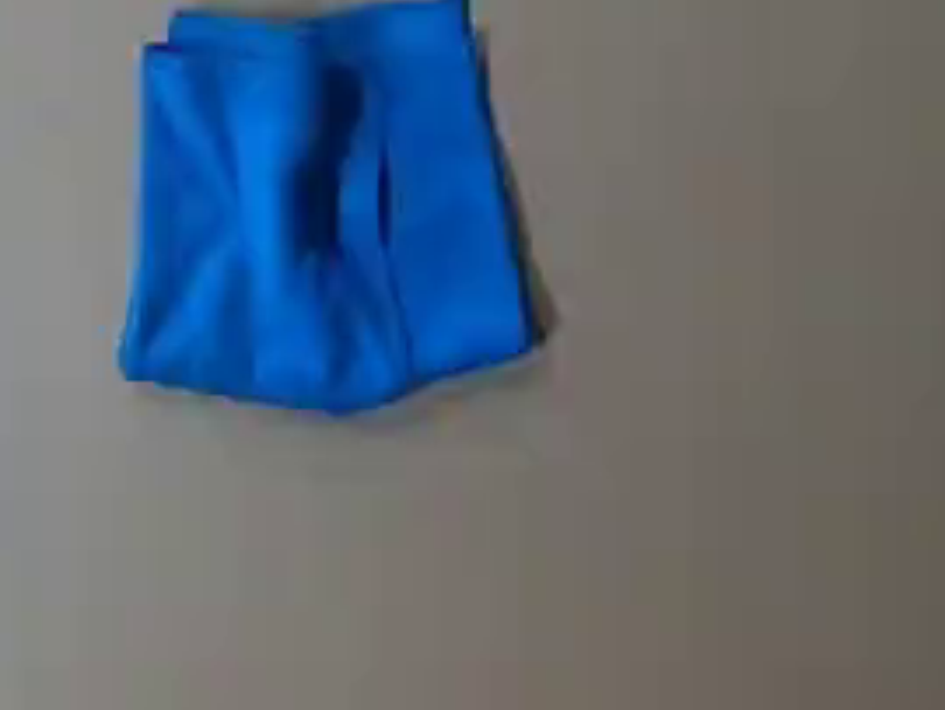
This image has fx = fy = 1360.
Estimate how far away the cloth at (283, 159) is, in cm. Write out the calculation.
True size: about 13.8 cm
Edges: (141, 182), (491, 127)
Apparent size = sqrt((491 - 141)^2 + (182 - 127)^2) = 354 px
Distance from the camera = focal length * true size / apparent size = 1360 * 13.8 / 354 = 53.0 cm
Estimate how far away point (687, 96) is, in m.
0.530
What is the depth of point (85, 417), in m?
0.563
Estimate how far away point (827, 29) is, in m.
0.524
